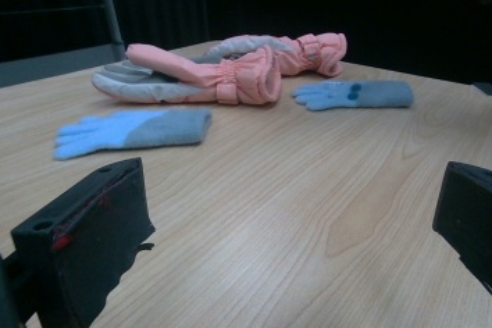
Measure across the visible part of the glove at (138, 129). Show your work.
True size ≈ 13.8 cm
Endpoints: (56, 139), (210, 121)
Apparent size = √((210 − 56)² + (139 − 121)²) = 155 px
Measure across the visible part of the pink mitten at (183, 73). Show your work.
True size ≈ 20.5 cm
Endpoints: (98, 73), (280, 75)
Apparent size = √((280 − 98)² + (75 − 73)²) = 182 px
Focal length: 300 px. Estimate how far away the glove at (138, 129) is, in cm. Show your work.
Depth = focal length × true size ÷ apparent size = 300 × 13.8 ÷ 155 = 26.7 cm
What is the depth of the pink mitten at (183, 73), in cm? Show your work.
Depth = focal length × true size ÷ apparent size = 300 × 20.5 ÷ 182 = 33.8 cm
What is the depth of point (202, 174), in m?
0.23
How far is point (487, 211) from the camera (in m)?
0.07
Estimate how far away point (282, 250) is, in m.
0.17
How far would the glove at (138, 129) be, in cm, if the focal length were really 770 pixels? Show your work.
Depth = focal length × true size ÷ apparent size = 770 × 13.8 ÷ 155 = 68.6 cm
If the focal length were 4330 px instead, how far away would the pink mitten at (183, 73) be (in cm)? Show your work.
Depth = focal length × true size ÷ apparent size = 4330 × 20.5 ÷ 182 = 487.7 cm
